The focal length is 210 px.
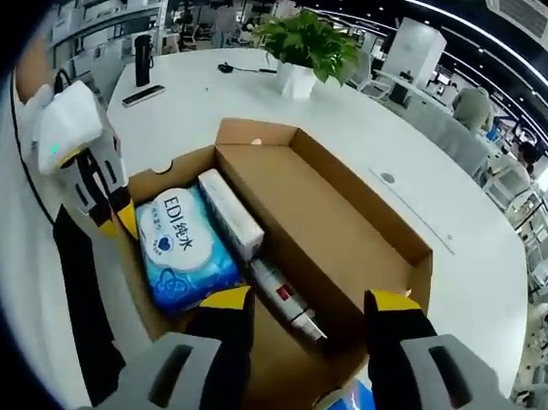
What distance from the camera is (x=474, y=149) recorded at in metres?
0.67

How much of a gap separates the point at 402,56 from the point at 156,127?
5.48 meters

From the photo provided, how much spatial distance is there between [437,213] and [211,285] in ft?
1.66

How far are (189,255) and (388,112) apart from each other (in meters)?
1.02

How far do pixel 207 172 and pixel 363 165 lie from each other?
1.192 ft

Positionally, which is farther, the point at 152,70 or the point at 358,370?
the point at 152,70

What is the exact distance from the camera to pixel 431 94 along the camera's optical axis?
11.300 feet

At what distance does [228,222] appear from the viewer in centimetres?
21.8

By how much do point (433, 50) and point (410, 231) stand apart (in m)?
5.45

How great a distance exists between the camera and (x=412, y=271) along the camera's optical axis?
22.5cm

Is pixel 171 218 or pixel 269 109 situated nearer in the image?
pixel 171 218

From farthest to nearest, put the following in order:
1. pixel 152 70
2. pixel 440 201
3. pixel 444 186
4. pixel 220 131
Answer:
1. pixel 152 70
2. pixel 444 186
3. pixel 440 201
4. pixel 220 131

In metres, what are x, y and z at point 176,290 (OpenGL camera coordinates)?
(-0.098, -0.083, -0.175)

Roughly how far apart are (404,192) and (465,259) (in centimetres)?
23.1

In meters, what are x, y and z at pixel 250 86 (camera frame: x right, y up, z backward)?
(-0.100, 0.443, -0.682)

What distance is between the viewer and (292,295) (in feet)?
0.69

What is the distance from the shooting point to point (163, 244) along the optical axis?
0.19 metres

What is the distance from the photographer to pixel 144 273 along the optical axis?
0.19m

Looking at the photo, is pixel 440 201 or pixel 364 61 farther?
pixel 364 61

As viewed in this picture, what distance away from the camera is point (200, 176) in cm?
25.5

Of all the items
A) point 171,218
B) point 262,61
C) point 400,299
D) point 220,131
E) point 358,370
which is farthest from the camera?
point 262,61

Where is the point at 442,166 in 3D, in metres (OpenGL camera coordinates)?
(0.627, 0.145, -0.578)

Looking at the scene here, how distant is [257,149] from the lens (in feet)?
0.97
